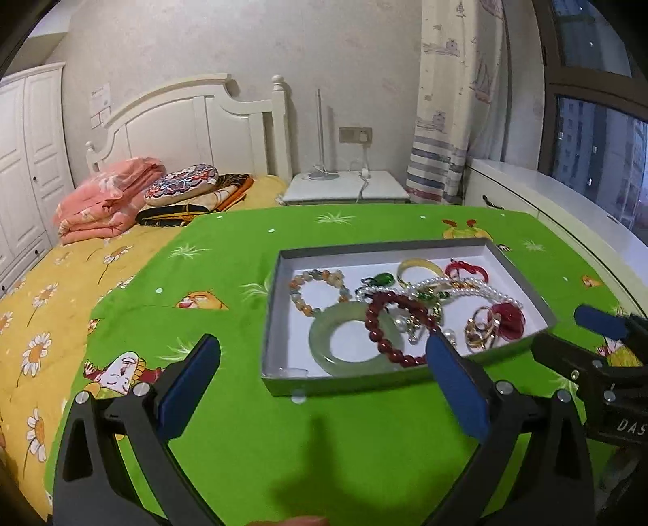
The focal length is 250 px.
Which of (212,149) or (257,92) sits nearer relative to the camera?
(257,92)

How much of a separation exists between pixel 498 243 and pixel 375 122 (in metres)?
1.08

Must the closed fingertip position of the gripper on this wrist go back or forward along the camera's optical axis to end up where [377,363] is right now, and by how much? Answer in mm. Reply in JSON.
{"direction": "forward", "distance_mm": 50}

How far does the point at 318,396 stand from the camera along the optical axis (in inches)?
7.08

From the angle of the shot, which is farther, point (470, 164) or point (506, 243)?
point (470, 164)

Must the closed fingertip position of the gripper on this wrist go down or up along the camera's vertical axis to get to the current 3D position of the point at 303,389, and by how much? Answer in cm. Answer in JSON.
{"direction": "down", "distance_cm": 5.8}

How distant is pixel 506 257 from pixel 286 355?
0.29m

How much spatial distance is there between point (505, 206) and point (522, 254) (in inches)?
14.60

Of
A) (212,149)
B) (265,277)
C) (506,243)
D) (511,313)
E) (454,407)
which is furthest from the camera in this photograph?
(212,149)

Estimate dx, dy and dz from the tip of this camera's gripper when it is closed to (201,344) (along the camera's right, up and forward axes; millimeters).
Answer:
(-53, 0, -34)

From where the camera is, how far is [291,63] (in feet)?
3.16

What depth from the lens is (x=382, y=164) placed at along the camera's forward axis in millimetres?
1278

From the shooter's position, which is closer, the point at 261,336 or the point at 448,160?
the point at 261,336

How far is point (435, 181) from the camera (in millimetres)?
953

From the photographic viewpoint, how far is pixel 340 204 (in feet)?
1.61

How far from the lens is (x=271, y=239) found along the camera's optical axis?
38.8 centimetres

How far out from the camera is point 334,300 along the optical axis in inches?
10.41

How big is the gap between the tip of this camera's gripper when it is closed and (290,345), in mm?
102

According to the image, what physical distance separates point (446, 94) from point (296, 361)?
3.613 ft

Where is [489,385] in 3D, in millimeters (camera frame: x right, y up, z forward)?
(59, -42, 66)

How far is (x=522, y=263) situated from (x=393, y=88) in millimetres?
1182

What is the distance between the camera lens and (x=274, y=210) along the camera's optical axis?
1.604ft

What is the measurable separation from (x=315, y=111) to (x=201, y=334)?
4.106 ft

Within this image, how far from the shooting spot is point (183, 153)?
1.19 metres

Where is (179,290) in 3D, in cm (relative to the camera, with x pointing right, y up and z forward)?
(-19.1, -3.2, 29.3)

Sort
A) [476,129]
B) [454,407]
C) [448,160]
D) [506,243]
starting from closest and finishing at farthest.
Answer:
1. [454,407]
2. [506,243]
3. [476,129]
4. [448,160]

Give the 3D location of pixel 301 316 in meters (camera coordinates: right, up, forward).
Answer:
(-0.022, -0.051, 0.249)
